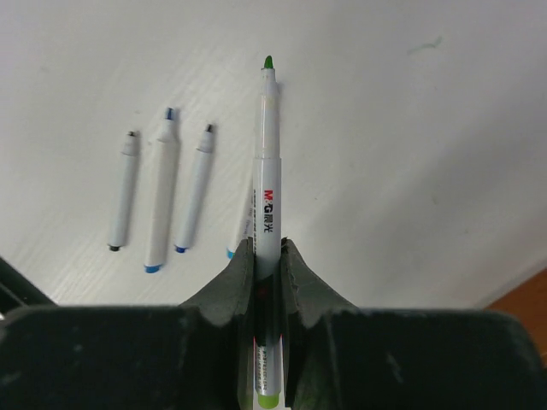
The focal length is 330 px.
The direct distance between the surface at (5, 274) and the surface at (200, 136) works out to 21.8 cm.
The direct distance between the surface at (9, 137) and the surface at (71, 109) works out to 5.6 cm.
The direct distance between the surface at (191, 289) and the surface at (173, 96) works out to 13.0 cm.
From the camera, the surface at (5, 274) is more distant than the surface at (272, 166) by 16.4 cm.
Measured from the camera, the surface at (71, 109) is 21.8 cm away.
From the camera's viewpoint, the farther of the surface at (191, 289) and the surface at (173, 96) is the surface at (191, 289).
The depth of the surface at (9, 137) is 23.2 cm.
The distance between the camera and the surface at (200, 136) comes out to 20.6 cm.
